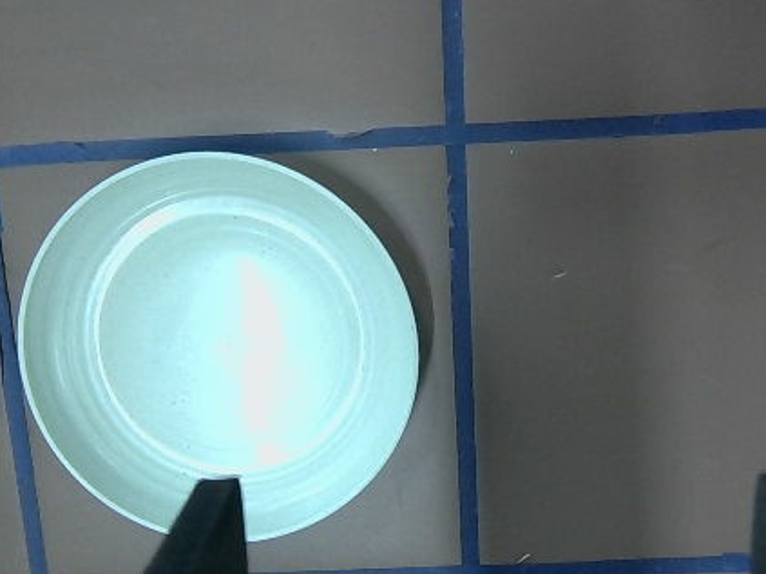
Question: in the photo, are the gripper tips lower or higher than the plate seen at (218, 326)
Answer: Lower.

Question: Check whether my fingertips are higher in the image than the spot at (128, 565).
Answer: Yes.

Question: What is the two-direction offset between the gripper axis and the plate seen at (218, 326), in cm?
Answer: 13.0 centimeters to the left; 3.8 centimeters down.

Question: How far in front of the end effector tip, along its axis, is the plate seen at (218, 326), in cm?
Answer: ~27.2 centimeters.

